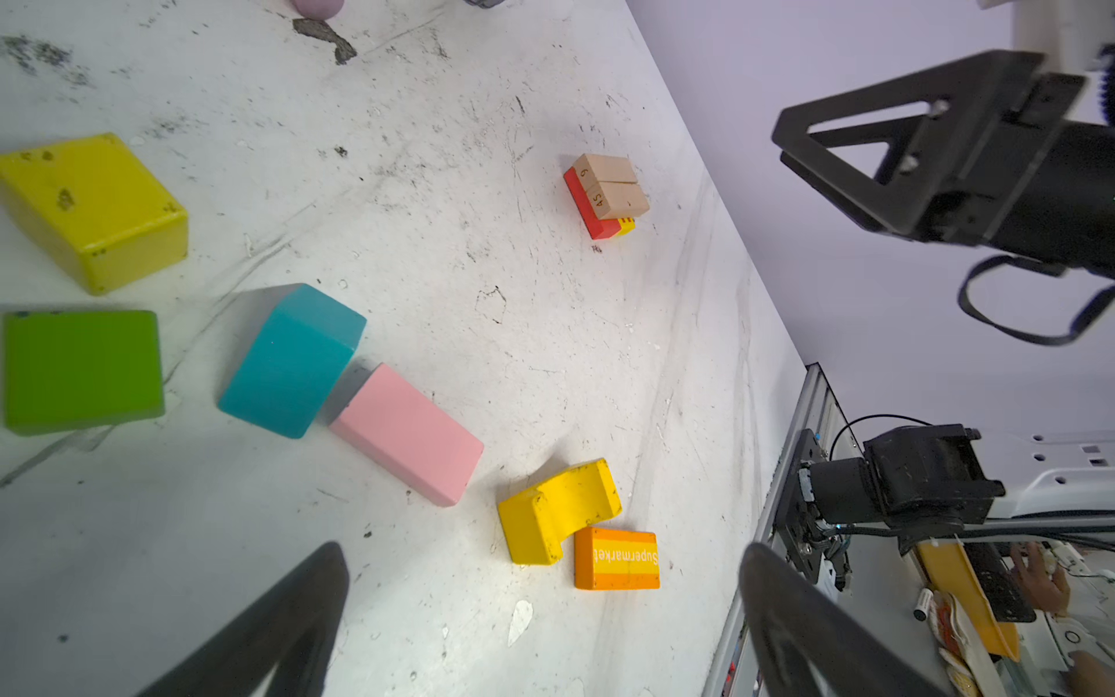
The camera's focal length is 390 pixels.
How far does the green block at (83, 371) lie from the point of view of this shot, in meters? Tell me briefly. About 0.111 m.
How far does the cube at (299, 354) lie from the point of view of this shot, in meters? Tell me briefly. About 0.143 m.
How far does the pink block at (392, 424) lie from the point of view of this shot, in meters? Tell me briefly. About 0.163 m.
